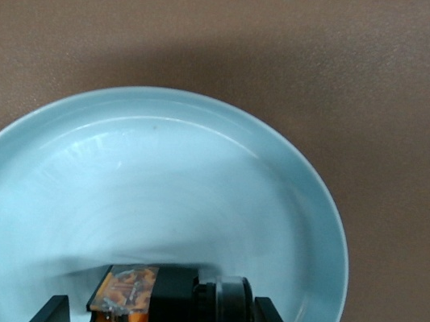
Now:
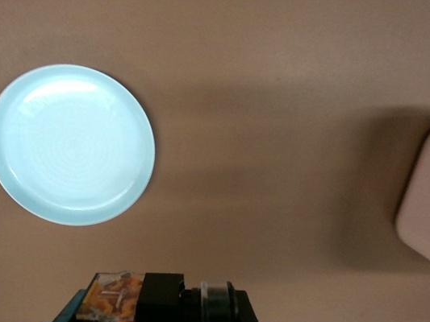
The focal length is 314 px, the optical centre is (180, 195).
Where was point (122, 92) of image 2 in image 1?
[261, 141]
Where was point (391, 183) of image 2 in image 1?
out of view
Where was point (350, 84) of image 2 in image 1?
out of view
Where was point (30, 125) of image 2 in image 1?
[36, 247]
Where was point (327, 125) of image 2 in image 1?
out of view
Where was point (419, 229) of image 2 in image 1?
out of view
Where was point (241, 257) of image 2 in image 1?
out of view
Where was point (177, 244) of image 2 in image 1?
out of view
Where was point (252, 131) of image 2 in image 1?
out of view
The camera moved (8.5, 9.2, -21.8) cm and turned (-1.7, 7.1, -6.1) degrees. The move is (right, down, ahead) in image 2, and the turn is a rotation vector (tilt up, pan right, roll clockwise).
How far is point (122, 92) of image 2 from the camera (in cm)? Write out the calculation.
In image 1: (261, 141)
Lens distortion: small
With the camera's turn undone = (261, 141) rotated by (1.7, -7.1, 6.1) degrees = (227, 140)
Shift in x = 227 - 122 = 105 px
Pixels from centre = 227 - 180 = 47 px
Depth = (focal length * move right - pixels from centre * move ahead) / shift = (314 * 8.5 - 47 * (-21.8)) / 105 = (2669 - (-1024.6)) / 105 = 3693.6 / 105 = 35.2 cm
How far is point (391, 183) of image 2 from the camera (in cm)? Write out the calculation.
In image 1: out of view, so can't triangulate
Depth by eye ~ 45.1 cm
